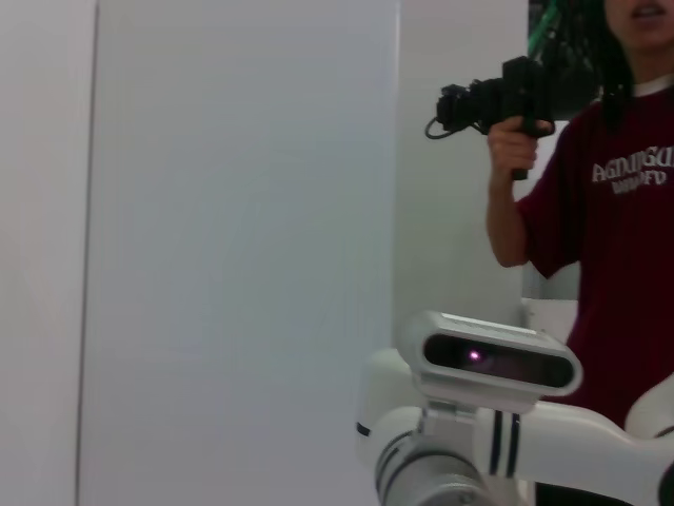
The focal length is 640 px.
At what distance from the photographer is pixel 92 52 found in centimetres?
87.0

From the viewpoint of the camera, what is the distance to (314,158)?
0.846 m

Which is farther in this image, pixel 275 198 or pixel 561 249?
pixel 561 249

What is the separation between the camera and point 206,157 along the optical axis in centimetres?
85.6

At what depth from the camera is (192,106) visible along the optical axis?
859 millimetres

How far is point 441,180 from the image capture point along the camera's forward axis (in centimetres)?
187.4

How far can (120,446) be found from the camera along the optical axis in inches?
32.99

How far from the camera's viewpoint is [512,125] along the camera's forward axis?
0.940 meters

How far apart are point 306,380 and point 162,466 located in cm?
21.6

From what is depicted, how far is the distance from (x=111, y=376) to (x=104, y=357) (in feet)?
0.086

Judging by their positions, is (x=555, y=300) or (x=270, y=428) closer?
(x=270, y=428)

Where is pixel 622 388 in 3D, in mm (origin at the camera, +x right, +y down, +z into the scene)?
(429, 194, 949)

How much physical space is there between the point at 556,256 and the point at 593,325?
0.153 meters

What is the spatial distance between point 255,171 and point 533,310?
1.172 meters

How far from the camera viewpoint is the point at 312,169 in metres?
0.846

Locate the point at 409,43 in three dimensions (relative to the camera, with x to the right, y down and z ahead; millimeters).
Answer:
(232, -623, 1895)

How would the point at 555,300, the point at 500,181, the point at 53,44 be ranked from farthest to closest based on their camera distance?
1. the point at 555,300
2. the point at 500,181
3. the point at 53,44
